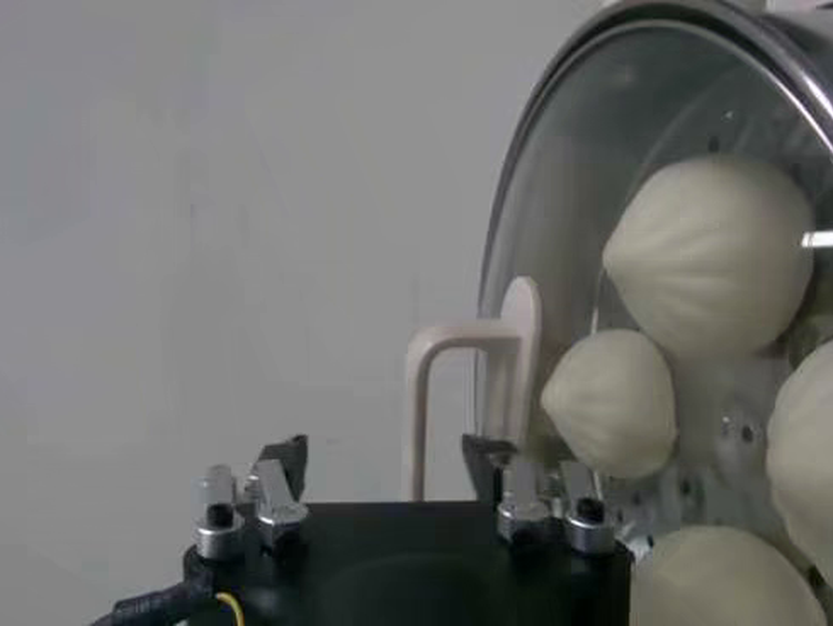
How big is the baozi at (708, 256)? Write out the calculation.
Actual size ~ 7.1 cm
Opposite edges: (708, 157), (708, 356)
Size in pixels = 356 - 157 = 199 px
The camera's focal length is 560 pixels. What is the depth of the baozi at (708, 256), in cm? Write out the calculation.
Distance = focal length * actual size / size in pixels = 560 * 7.1 / 199 = 20.0 cm
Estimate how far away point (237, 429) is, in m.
0.551
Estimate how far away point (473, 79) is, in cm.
54.2
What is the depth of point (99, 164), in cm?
53.5
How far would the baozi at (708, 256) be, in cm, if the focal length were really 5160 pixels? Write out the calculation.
Distance = focal length * actual size / size in pixels = 5160 * 7.1 / 199 = 184.1 cm
